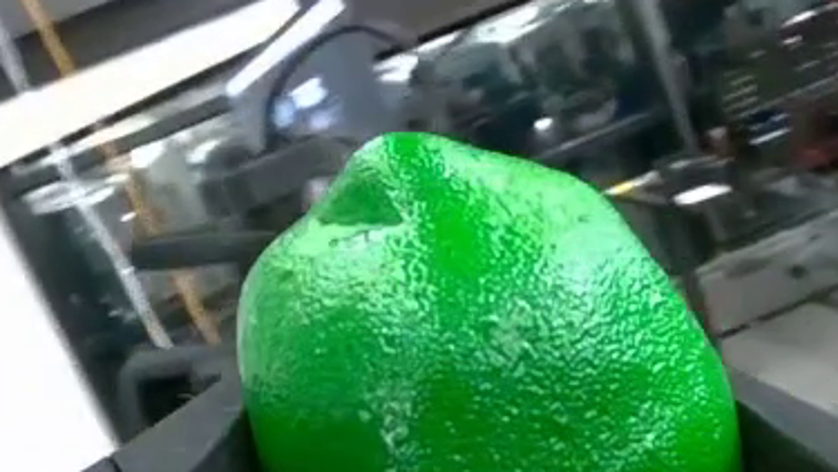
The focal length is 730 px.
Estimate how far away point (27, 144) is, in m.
3.469
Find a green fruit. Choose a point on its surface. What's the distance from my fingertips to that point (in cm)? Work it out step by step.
Where the fingertips would meet: at (484, 389), depth ≈ 10.9 cm
Green fruit: at (492, 410), depth ≈ 7.6 cm
Forward = object depth − fingertip depth = 7.6 − 10.9 = -3.3 cm
Right of the fingertips ≈ -0.2 cm
Down from the fingertips ≈ -0.3 cm
Total distance = √(forward² + right² + down²) = √((-3.3)² + (-0.2)² + (-0.3)²) = 3.3 cm
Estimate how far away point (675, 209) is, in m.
2.309
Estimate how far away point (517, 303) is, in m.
0.079
